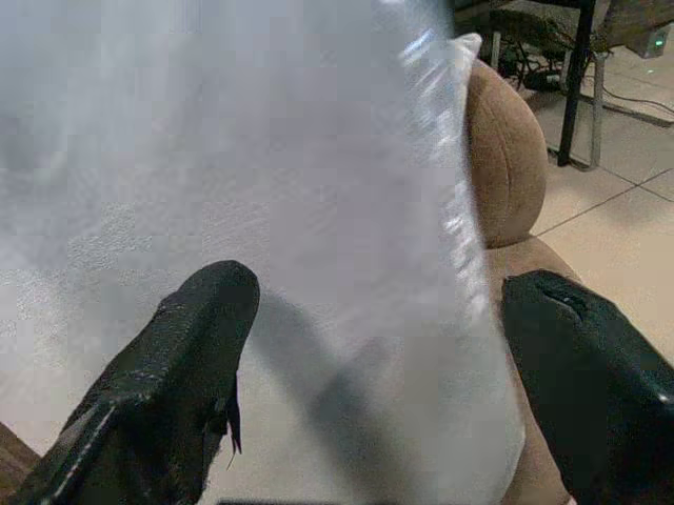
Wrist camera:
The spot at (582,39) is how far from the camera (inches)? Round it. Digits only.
36
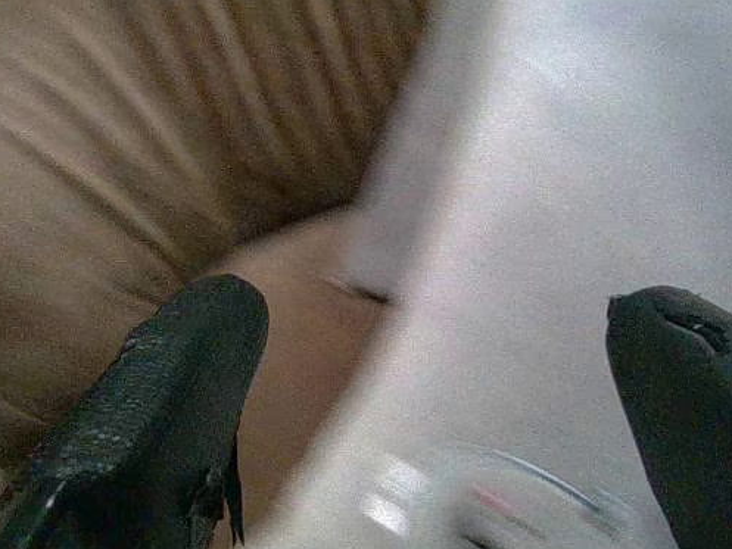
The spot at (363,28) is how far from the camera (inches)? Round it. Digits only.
23
